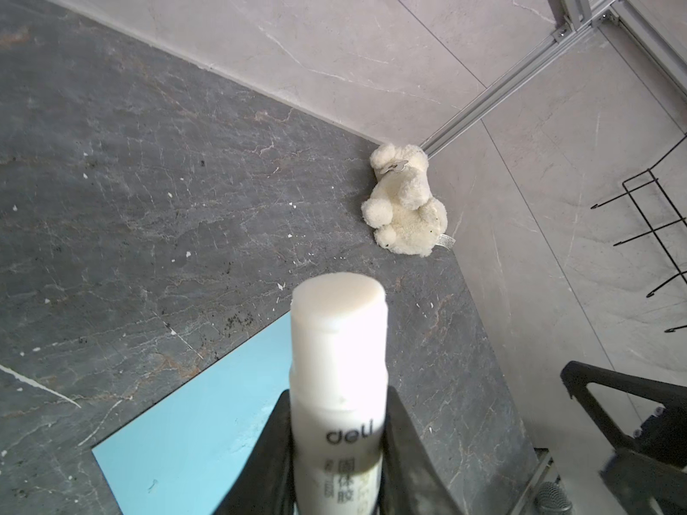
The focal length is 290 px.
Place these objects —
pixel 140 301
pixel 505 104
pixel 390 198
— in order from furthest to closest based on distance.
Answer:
pixel 505 104
pixel 390 198
pixel 140 301

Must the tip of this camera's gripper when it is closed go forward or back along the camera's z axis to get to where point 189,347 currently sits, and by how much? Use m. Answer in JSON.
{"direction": "forward", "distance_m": 0.180}

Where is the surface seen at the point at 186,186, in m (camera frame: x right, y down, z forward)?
(-0.187, -0.080, 0.335)

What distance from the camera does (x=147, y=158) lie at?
318 mm

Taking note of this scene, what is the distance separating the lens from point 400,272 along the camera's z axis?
551 mm

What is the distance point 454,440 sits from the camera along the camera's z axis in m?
0.466

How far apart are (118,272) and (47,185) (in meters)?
0.094

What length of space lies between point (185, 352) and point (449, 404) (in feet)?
1.363

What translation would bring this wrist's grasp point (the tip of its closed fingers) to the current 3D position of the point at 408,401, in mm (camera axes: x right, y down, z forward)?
(97, 150, 337)

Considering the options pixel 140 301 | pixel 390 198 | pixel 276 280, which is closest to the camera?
pixel 140 301

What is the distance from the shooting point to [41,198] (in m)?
0.245

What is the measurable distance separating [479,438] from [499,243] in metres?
0.412

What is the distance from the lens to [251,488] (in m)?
0.063

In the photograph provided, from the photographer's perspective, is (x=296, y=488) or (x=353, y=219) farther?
(x=353, y=219)

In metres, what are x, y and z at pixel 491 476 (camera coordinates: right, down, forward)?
(0.241, 0.333, 0.490)

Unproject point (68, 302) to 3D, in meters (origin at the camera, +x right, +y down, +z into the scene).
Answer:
(-0.224, 0.034, 0.233)

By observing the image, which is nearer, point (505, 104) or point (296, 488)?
point (296, 488)

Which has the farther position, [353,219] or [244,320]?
[353,219]

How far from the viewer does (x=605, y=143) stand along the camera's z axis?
0.567 meters

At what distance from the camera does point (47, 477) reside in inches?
7.69

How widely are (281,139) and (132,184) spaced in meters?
0.242

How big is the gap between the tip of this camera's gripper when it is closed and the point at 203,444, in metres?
0.225

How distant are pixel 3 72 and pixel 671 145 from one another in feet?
3.056

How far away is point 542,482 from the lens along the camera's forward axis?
0.577 m

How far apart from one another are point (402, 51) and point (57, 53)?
51.2 centimetres

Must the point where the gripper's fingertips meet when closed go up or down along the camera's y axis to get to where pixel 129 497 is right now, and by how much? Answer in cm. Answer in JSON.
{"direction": "down", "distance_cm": 11.7}

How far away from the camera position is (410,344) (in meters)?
0.485
